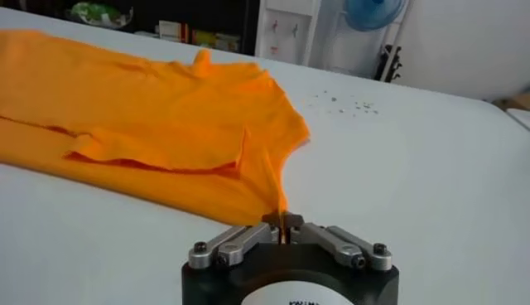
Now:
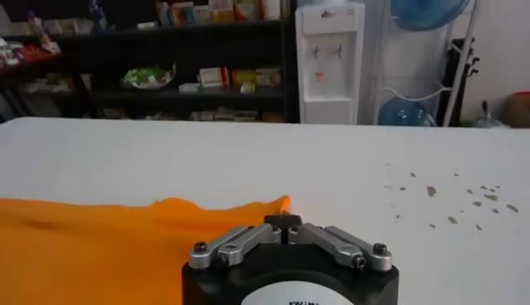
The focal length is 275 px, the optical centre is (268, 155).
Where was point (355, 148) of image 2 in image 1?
[292, 75]
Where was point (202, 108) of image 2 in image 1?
hidden
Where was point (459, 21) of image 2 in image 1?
[393, 30]
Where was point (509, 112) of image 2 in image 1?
hidden
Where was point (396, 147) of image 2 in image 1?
[319, 79]
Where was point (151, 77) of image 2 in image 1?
[104, 15]
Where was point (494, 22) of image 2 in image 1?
[417, 39]
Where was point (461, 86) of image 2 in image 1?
hidden
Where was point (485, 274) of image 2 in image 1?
[350, 131]
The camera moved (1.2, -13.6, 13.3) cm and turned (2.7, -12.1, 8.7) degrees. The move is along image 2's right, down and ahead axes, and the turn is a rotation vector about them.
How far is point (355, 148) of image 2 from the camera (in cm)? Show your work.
Match in image 1: (292, 75)
Lens distortion: small
With the camera's turn undone = (292, 75) rotated by (-2.7, 12.1, -8.7) degrees = (340, 79)
Shift in y = 79 − 148 = -69 px
Pixels from centre = 79 − 155 = -76 px
Depth = (focal length × move down − pixels from centre × move ahead) ÷ shift = (275 × (-13.6) − (-76) × 13.3) ÷ (-69) = (-3740 − (-1010.8)) ÷ (-69) = -2729.2 ÷ (-69) = 39.6 cm
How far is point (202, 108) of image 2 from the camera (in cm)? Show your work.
Match in image 1: hidden, so can't triangulate
Depth by eye ≈ 200.1 cm
